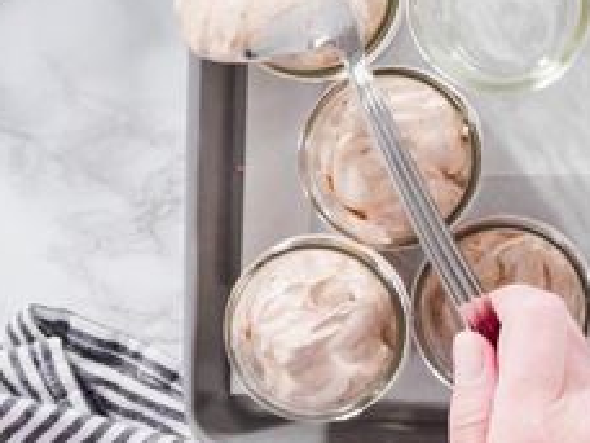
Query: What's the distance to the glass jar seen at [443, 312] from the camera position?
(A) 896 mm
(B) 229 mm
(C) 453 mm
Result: (A) 896 mm
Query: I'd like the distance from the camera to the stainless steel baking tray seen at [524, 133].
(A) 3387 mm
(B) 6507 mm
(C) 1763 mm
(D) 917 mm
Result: (D) 917 mm
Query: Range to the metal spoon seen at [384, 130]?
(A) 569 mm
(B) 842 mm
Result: (B) 842 mm
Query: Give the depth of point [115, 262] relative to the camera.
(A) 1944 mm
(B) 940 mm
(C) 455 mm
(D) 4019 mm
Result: (B) 940 mm
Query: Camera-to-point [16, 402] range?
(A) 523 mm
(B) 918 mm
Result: (B) 918 mm
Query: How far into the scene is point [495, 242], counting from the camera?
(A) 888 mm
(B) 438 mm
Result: (A) 888 mm
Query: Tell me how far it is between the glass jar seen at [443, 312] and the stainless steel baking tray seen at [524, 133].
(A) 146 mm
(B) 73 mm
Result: (B) 73 mm
